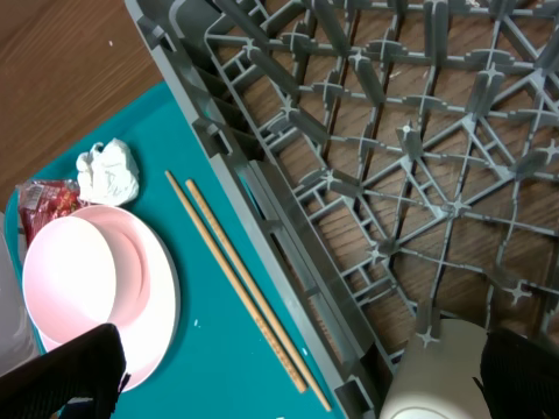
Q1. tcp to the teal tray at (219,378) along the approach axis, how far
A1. approximately 18.1 centimetres

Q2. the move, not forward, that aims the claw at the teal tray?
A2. left 7.7 centimetres and down 21.9 centimetres

